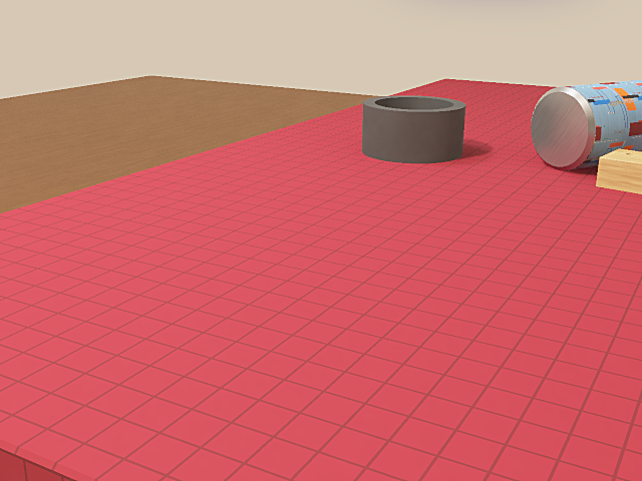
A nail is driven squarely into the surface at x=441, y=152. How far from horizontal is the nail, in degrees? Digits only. 0
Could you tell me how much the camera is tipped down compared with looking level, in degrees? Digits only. 19
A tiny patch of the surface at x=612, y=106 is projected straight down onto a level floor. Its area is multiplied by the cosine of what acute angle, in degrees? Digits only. 53
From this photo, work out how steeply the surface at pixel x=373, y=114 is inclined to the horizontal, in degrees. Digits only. 90
